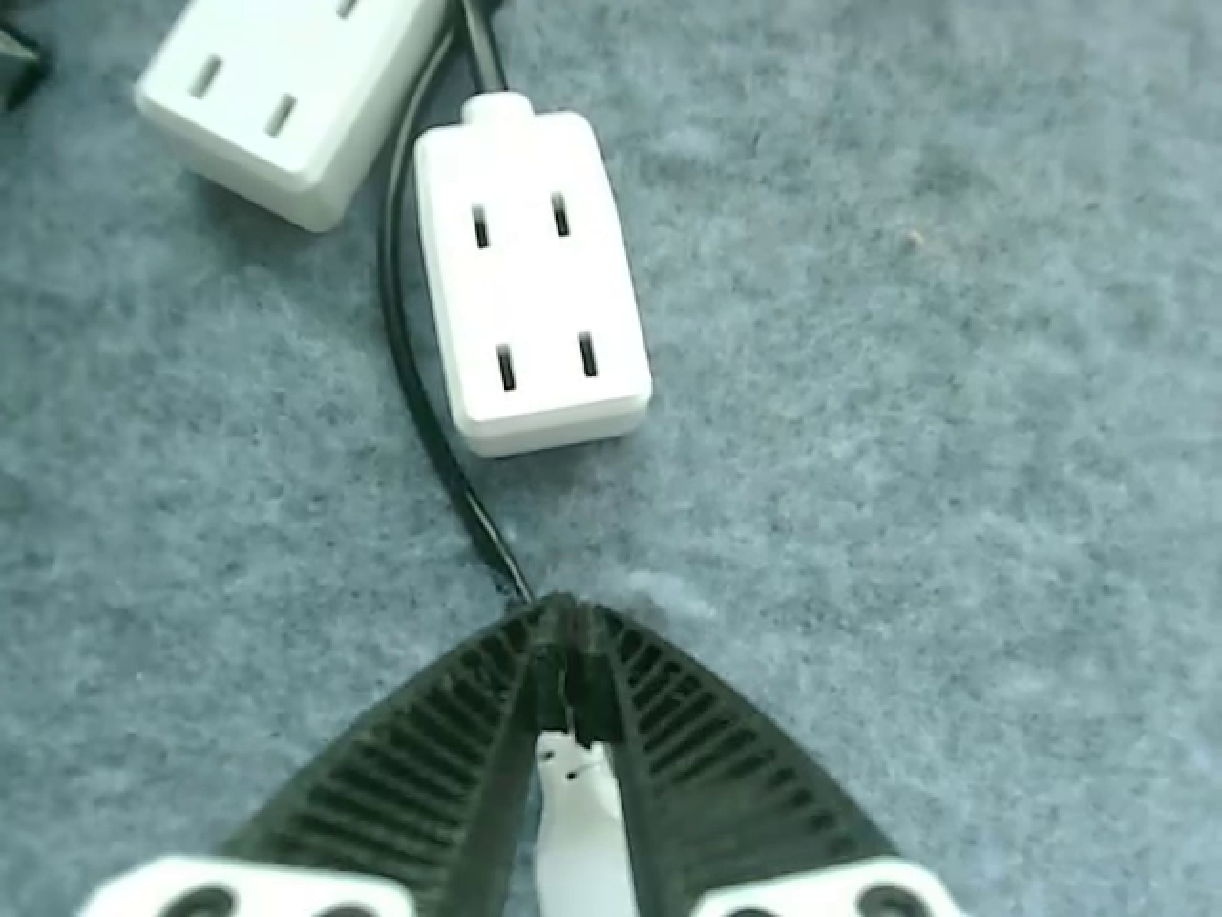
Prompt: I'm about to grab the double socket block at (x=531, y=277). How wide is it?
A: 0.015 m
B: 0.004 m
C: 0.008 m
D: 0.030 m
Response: D

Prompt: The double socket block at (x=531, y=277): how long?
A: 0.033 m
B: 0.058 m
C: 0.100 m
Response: B

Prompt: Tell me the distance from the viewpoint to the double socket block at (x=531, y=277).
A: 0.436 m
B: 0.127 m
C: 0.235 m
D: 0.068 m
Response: B

